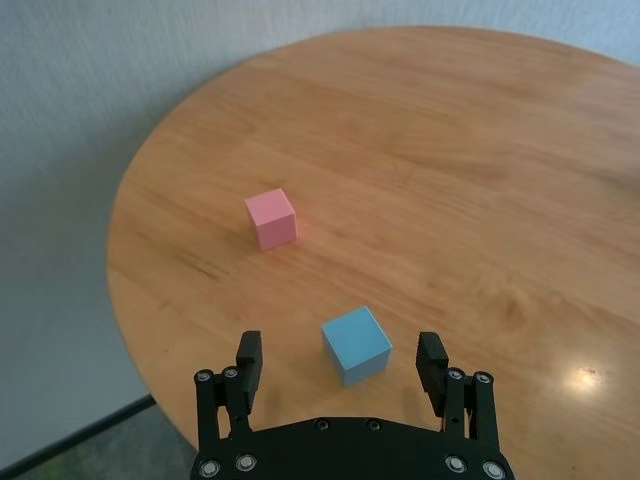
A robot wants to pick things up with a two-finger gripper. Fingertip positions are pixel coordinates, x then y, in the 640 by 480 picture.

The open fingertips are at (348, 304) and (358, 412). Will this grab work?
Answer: Yes

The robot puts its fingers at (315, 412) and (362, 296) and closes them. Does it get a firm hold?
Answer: Yes

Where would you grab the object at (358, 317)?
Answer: [[315, 373], [392, 335]]

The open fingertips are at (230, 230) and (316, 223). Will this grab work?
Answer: Yes

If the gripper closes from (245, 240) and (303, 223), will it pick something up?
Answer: Yes

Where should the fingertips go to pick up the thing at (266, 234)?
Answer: [[241, 238], [303, 216]]

